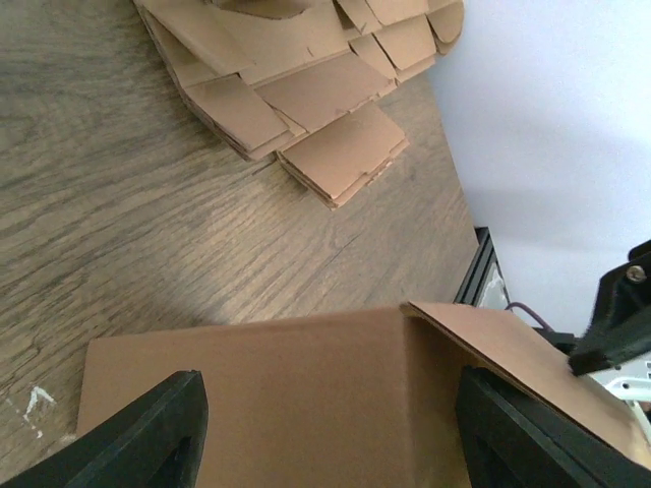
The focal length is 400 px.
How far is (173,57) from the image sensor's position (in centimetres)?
25.1

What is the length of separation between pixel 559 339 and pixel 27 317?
1.181 ft

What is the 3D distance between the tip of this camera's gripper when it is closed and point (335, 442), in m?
0.013

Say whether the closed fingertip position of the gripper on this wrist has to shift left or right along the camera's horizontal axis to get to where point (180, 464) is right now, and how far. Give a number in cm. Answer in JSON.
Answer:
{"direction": "left", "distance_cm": 3.1}

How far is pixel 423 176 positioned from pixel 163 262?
405mm

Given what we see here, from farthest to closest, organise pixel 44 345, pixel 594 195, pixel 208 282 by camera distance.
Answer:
1. pixel 594 195
2. pixel 208 282
3. pixel 44 345

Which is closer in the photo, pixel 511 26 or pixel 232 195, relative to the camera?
pixel 232 195

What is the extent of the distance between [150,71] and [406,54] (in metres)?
0.369

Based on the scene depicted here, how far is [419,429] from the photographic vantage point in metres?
0.088

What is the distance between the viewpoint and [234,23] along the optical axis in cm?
29.2

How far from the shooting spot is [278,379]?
0.113 metres

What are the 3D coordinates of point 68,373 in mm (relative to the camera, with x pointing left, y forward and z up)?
(128, 194, -62)

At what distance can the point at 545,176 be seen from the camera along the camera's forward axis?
660 millimetres

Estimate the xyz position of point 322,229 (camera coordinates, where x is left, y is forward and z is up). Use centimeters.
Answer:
(0.6, 36.5, 1.7)

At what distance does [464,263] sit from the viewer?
25.21 inches

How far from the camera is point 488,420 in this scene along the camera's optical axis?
0.253 ft

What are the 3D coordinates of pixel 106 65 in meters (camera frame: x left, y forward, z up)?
(0.129, 0.227, 0.105)

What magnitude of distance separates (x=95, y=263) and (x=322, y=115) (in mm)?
198

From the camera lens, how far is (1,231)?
0.180m

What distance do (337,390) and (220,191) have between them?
0.692ft

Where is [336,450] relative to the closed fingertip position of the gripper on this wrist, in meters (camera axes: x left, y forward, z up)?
(-0.001, 0.001, -0.015)

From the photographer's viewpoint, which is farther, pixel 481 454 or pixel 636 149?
pixel 636 149

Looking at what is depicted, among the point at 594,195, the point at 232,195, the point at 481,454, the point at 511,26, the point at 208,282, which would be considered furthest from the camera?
the point at 594,195

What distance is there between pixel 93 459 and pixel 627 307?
175mm

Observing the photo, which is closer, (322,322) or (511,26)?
(322,322)

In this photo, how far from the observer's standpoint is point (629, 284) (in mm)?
159

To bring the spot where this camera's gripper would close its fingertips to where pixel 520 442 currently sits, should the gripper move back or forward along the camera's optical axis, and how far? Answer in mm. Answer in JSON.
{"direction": "back", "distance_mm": 30}
